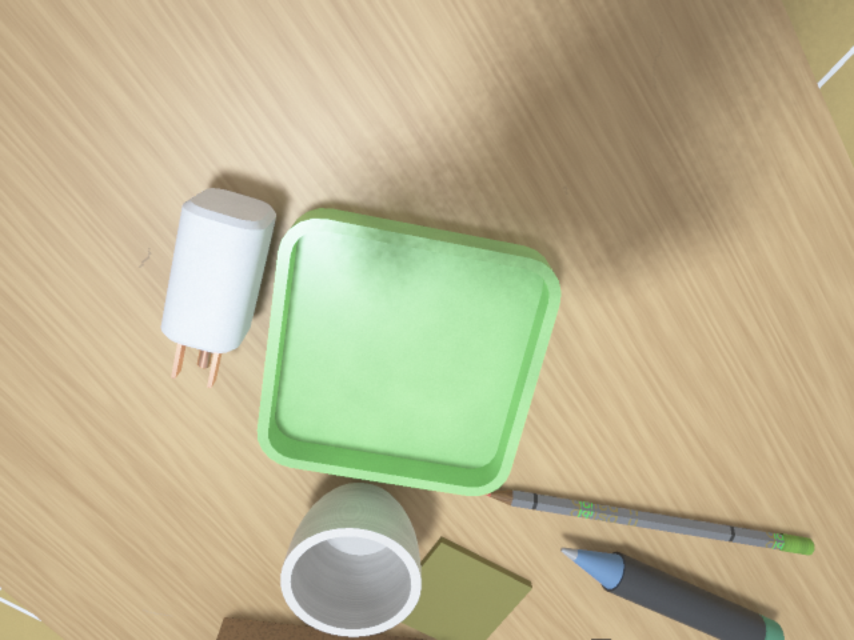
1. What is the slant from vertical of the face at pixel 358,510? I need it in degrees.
4
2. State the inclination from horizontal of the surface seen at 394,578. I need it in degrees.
80
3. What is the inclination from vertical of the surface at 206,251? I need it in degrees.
90
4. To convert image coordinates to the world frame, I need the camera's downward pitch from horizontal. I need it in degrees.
68
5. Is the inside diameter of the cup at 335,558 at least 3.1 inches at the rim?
No
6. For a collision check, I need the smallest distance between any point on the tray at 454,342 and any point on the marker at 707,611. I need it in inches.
1.8
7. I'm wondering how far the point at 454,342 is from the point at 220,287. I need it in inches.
3.5
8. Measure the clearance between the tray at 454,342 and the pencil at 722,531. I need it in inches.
0.3
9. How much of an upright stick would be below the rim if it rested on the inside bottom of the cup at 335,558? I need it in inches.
1.3
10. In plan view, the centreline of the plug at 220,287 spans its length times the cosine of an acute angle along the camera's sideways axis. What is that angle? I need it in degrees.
73
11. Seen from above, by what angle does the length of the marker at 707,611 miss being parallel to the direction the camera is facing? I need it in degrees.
61
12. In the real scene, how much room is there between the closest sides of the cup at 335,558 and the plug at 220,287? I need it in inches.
2.5
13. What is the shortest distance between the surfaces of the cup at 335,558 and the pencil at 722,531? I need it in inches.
1.3
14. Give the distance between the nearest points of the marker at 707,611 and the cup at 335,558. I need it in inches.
2.5
